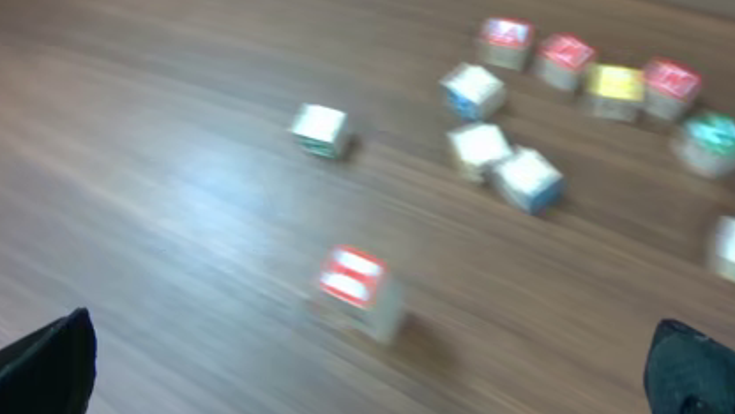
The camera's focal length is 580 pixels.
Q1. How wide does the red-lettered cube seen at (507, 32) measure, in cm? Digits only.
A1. 4.5

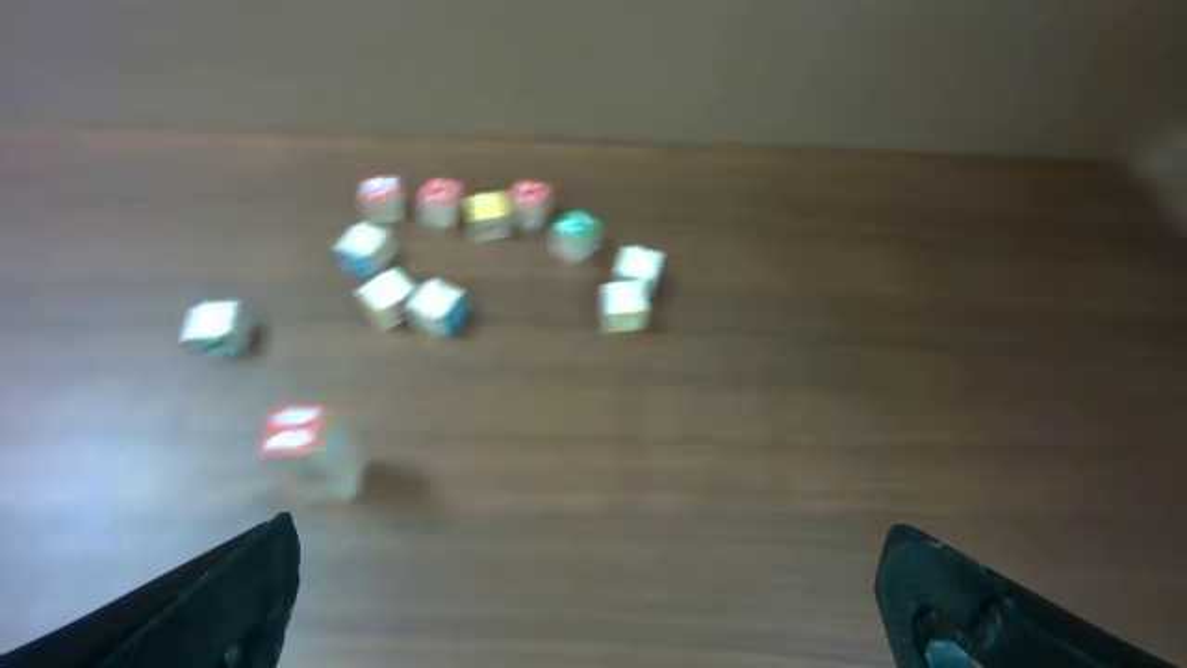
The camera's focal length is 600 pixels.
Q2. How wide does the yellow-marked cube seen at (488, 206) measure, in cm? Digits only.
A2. 4.2

